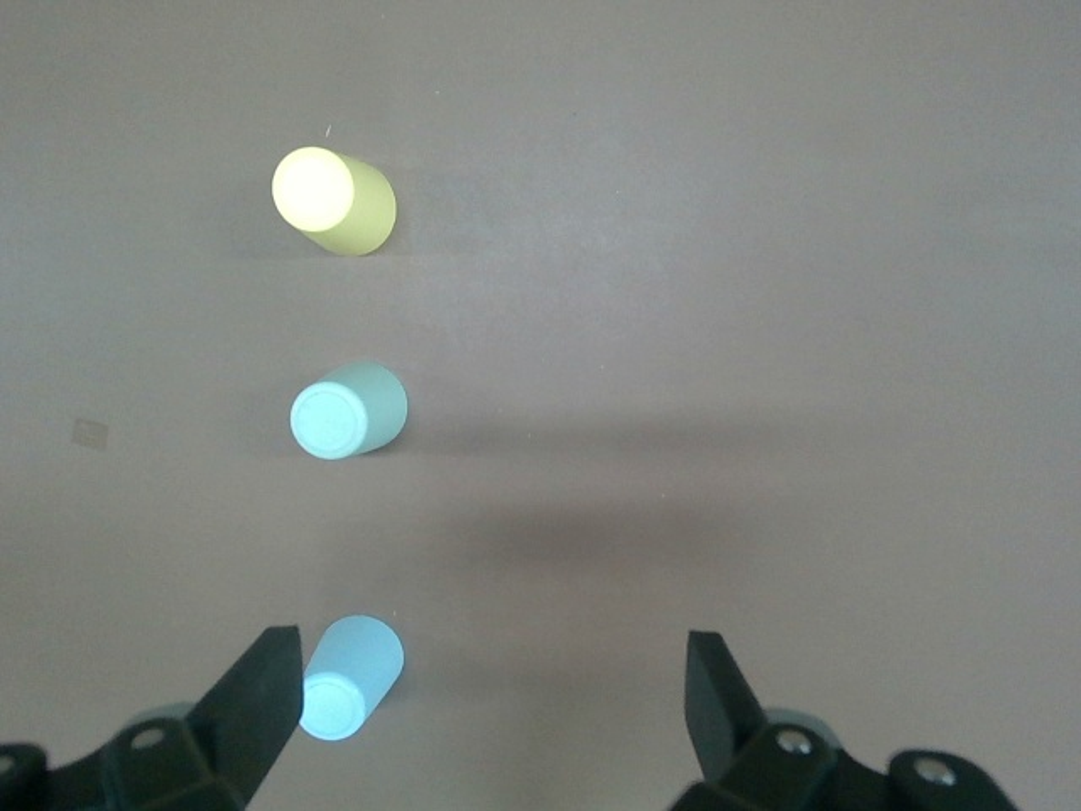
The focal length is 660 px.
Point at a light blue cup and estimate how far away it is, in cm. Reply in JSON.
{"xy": [347, 414], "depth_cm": 46.1}
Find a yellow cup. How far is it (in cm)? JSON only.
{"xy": [335, 198], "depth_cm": 44.1}
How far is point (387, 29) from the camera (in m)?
0.507
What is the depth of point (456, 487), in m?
0.557
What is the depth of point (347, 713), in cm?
48.7
